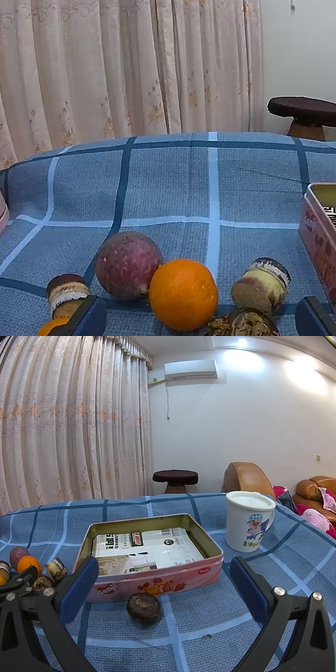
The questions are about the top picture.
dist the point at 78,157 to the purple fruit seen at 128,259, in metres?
0.211
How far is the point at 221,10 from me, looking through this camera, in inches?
68.7
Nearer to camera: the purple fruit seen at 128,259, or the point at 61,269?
purple fruit seen at 128,259
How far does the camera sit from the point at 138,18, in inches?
46.0
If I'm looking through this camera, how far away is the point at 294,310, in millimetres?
153
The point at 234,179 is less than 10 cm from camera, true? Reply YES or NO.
NO.
